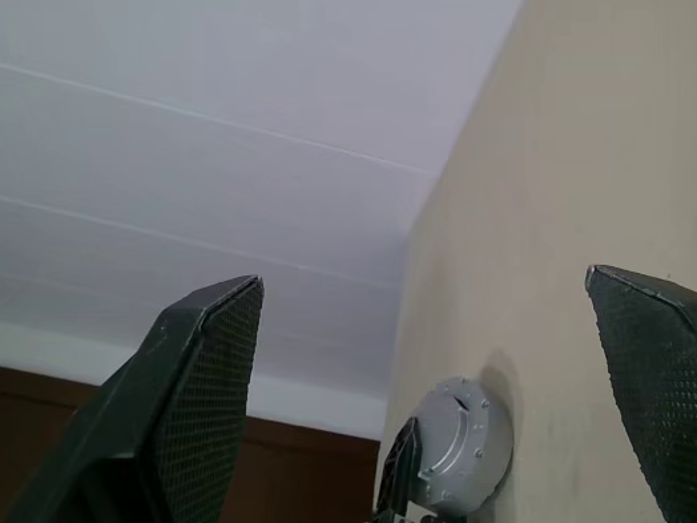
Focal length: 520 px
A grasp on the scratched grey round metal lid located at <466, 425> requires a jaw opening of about 56 mm.
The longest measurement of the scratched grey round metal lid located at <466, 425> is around 81 mm.
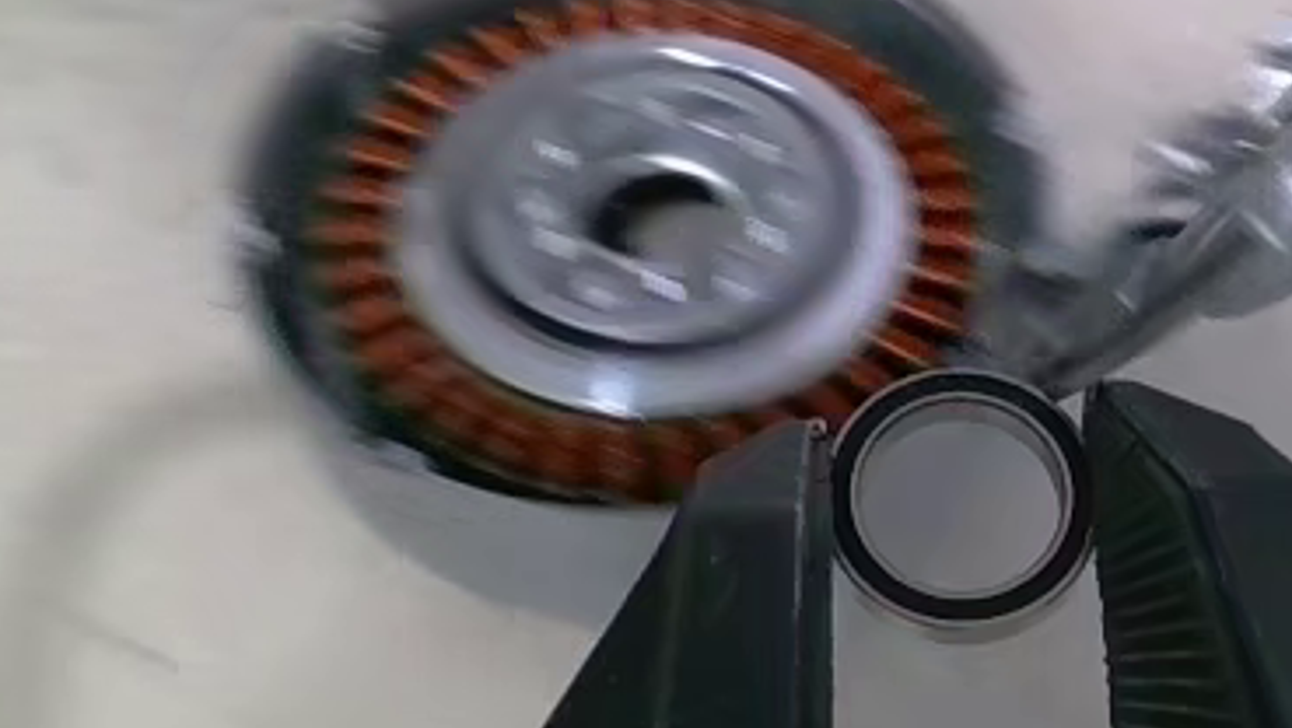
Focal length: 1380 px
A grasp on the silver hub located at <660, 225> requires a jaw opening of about 59 mm.
